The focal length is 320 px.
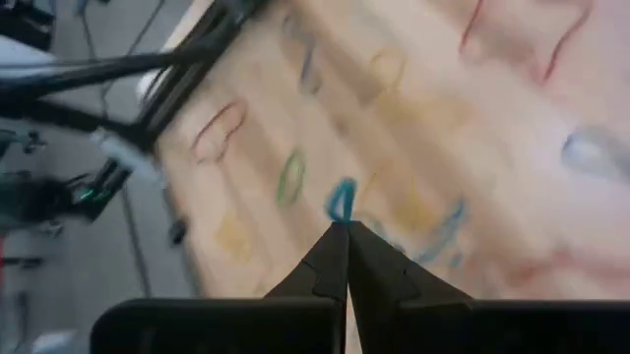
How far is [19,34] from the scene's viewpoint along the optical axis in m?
3.551

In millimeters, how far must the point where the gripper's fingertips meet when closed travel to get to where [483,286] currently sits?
243

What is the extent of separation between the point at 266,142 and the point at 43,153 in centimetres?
420.4

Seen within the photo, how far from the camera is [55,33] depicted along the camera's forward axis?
13.199 ft

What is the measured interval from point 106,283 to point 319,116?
261.4cm

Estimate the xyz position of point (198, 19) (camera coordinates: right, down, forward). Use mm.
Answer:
(-228, -310, 615)

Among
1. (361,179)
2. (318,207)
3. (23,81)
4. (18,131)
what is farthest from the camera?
(18,131)

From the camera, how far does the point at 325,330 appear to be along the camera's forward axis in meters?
0.036

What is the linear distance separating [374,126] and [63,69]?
48.3 cm

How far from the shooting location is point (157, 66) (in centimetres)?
53.0

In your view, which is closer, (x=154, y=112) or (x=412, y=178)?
(x=412, y=178)

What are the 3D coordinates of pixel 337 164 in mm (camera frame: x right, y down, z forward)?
(26, -18, 396)

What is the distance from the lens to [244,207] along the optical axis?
47.4 centimetres

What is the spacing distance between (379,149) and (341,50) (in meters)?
0.150

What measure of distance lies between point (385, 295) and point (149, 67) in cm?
58.2

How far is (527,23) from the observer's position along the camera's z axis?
0.988 ft

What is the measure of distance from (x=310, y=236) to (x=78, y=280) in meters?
3.043

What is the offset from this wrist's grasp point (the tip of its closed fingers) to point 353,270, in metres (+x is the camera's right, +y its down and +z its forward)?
(0.000, 0.007, -0.021)

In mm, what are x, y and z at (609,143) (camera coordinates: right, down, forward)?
(237, -29, 255)

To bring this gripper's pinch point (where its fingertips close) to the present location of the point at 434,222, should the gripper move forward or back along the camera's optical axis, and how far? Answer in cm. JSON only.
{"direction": "forward", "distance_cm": 21.3}

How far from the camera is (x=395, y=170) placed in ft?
1.159

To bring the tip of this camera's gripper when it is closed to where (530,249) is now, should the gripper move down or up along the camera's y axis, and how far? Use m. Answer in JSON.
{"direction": "down", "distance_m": 0.043}

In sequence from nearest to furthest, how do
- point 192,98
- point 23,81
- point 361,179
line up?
point 361,179 < point 23,81 < point 192,98

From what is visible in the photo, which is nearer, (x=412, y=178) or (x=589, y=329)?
(x=589, y=329)

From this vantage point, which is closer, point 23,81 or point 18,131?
point 23,81

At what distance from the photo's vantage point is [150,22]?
8.774 ft

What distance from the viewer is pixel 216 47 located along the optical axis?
1.813 feet
